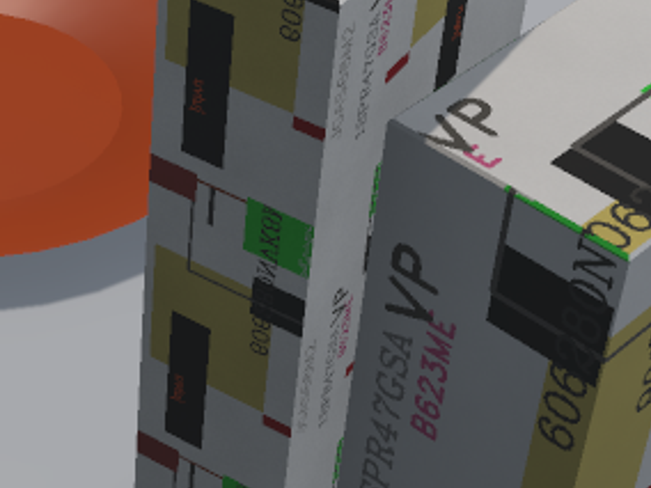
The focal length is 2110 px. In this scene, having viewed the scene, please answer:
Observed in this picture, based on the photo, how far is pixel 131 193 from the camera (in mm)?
631

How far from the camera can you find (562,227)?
1.321 ft

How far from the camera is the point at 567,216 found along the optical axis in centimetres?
40.2

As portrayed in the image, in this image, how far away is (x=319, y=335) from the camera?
0.453 metres

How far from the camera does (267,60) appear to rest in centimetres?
40.7

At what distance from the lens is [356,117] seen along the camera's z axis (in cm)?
42.0

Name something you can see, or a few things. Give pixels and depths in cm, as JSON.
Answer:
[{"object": "box", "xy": [292, 166], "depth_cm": 41.8}]

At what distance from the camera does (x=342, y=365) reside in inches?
18.65
